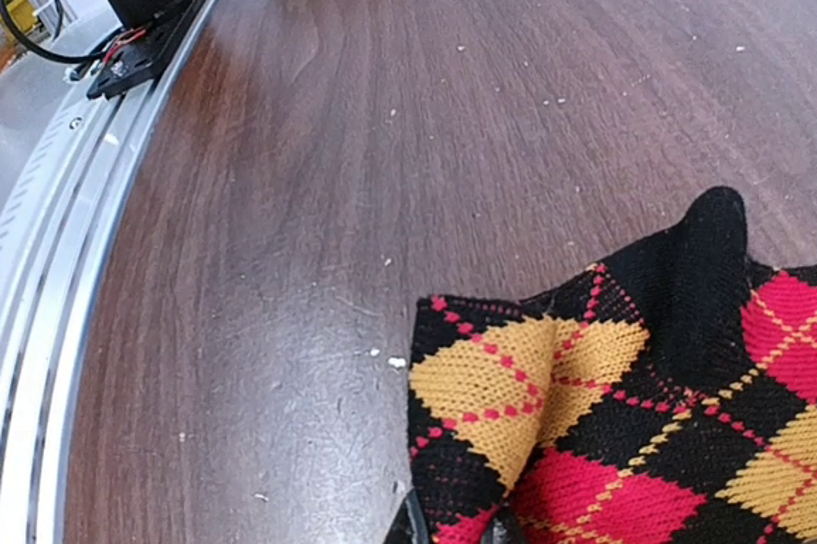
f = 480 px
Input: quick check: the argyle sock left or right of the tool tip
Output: right
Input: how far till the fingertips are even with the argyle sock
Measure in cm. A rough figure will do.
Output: 1
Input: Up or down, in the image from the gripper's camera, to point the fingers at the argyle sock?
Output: up
